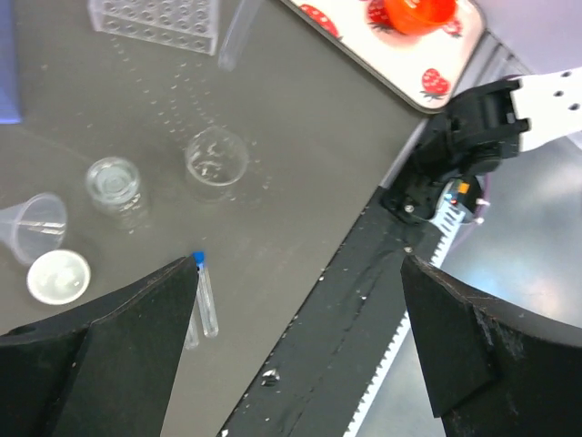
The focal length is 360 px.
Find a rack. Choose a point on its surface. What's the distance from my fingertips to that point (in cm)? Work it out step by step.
Where the fingertips would meet: at (297, 264), depth ≈ 14.9 cm
Rack: at (155, 15), depth ≈ 41.9 cm
Ahead = object depth − fingertip depth = 41.9 − 14.9 = 27.0 cm
Right of the fingertips ≈ -16.7 cm
Down from the fingertips ≈ -26.1 cm
Distance = √(ahead² + right² + down²) = √(27.0² + (-16.7)² + (-26.1)²) = 41.1 cm
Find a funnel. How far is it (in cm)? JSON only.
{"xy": [32, 223], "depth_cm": 30.8}
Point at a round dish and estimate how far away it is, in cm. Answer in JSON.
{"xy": [216, 157], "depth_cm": 40.8}
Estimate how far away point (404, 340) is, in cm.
43.1
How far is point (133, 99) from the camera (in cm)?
39.3
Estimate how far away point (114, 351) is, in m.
0.084
